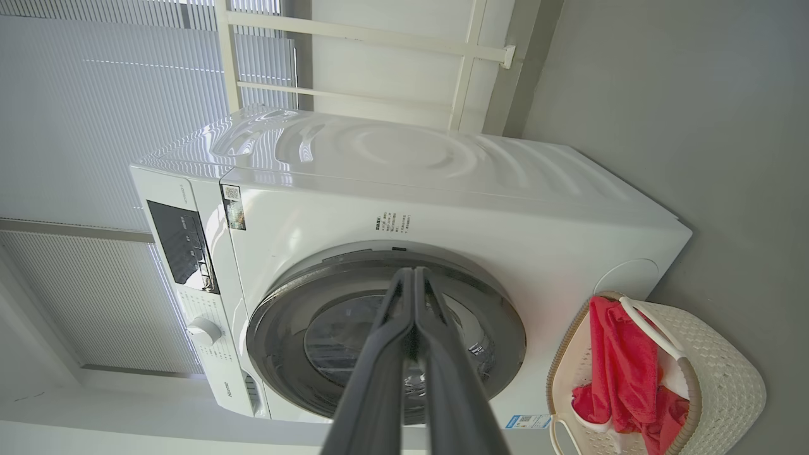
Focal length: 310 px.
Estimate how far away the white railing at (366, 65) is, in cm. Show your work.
True size ≈ 97.7 cm
Edge pixels: (223, 65), (510, 65)
Size in the image = 510 - 223 = 287 px
Depth = focal length · true size / size in the image = 310 · 97.7 / 287 = 105.5 cm
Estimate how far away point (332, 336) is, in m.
0.542
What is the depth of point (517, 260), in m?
0.455
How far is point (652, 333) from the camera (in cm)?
35.1
